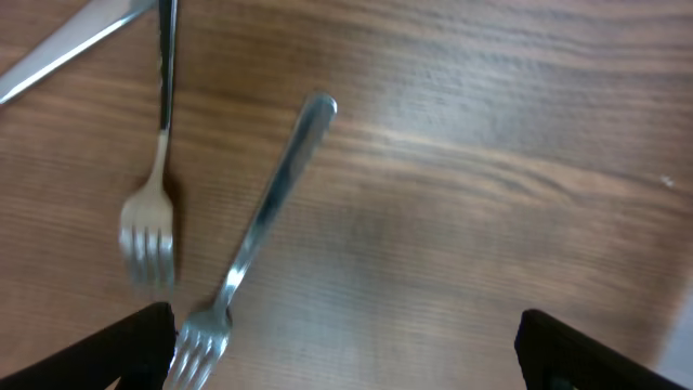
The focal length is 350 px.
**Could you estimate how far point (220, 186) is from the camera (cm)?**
16.6

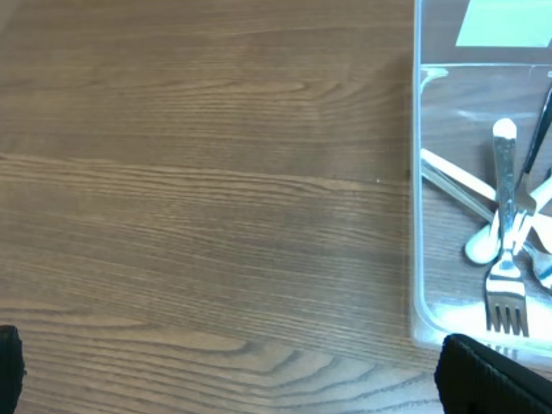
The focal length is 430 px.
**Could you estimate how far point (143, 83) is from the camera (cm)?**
50.8

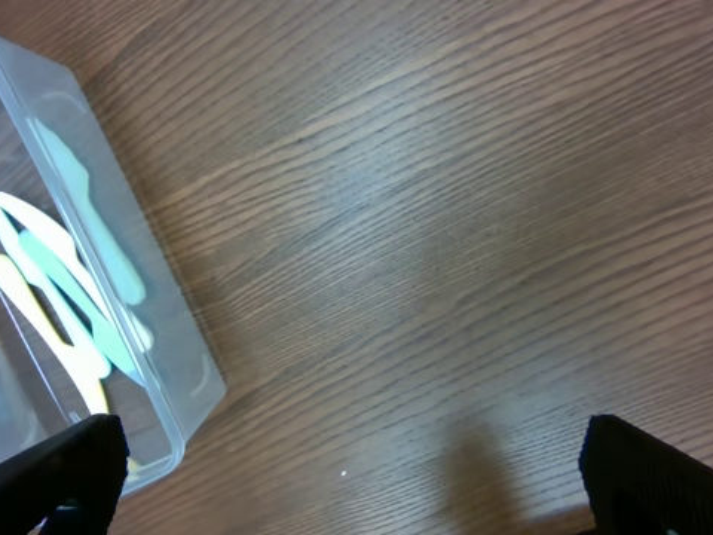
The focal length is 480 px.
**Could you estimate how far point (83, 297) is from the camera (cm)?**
39.2

